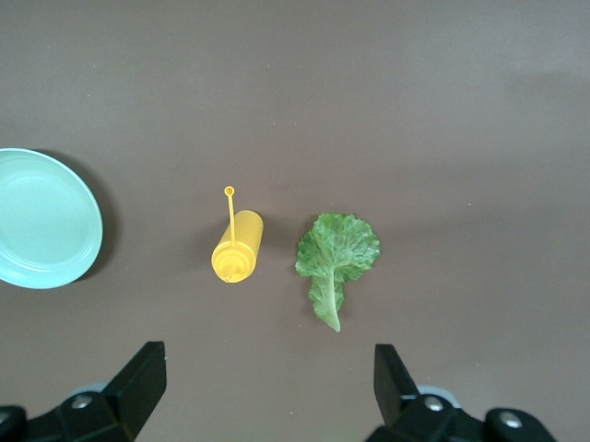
[request] If a cover slid in from the right edge of the image, would the yellow squeeze bottle near (234, 255) be hidden after or before the green lettuce leaf? Format: JSON
[reply] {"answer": "after"}
[request] If the picture were gradually cropped from its right side, which of the yellow squeeze bottle near (234, 255) or the green lettuce leaf would survive longer? Format: JSON
[reply] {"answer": "the yellow squeeze bottle"}
